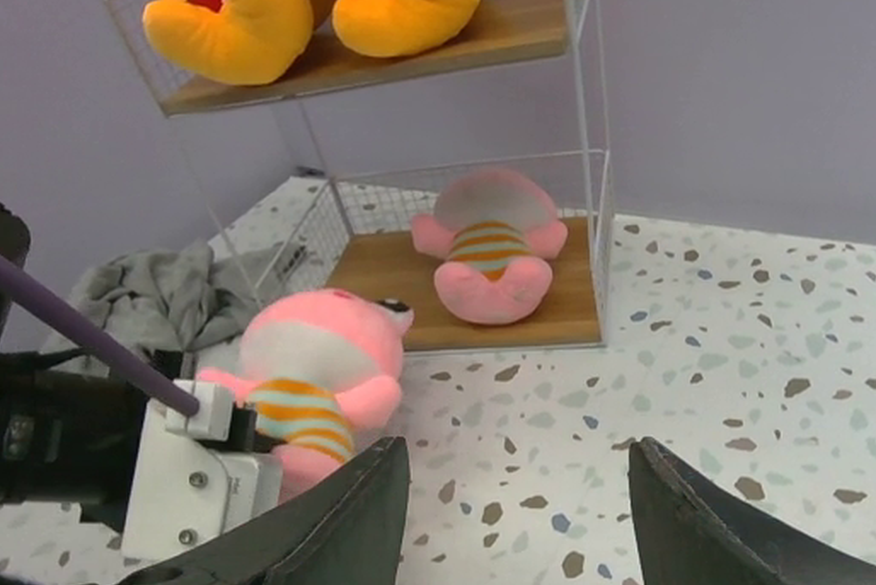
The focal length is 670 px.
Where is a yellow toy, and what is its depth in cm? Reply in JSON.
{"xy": [253, 9], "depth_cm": 39.2}
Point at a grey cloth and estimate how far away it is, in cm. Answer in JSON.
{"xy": [172, 301], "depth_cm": 65.0}
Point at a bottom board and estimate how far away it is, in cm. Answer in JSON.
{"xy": [380, 266], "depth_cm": 69.9}
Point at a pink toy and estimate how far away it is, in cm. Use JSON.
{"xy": [495, 224], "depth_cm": 59.1}
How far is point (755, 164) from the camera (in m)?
0.633
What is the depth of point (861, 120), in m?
0.566
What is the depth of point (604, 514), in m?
0.455
